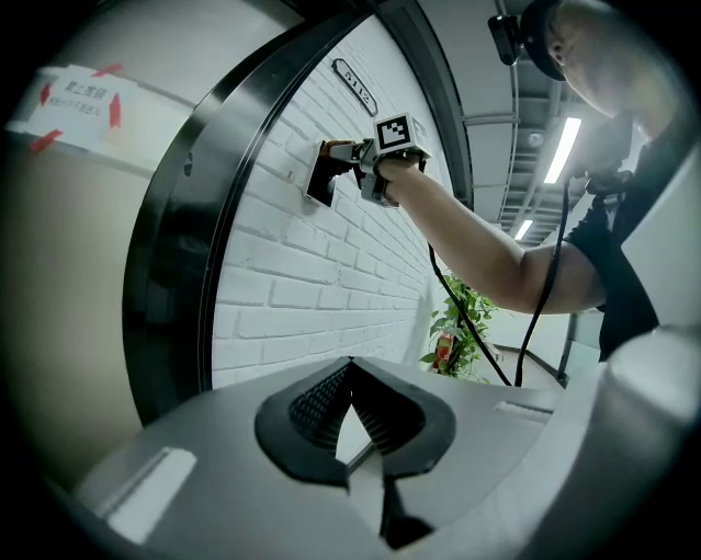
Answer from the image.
What's the distance to the surface at <442, 195> from the camera position? Report lengths in millimeters.
Answer:
218
What's the distance to the surface at <281, 191> from the camera position? Report lengths in millimeters.
Answer:
297
What's the distance to the surface at <368, 169> from the camera position? Report lengths in millimeters.
Answer:
256
What's the distance to the surface at <385, 233> from the camera position? Report lengths in millimeters.
Answer:
648
What's the distance to the surface at <431, 312> from the camera position? Report lengths in millimeters.
Answer:
1608
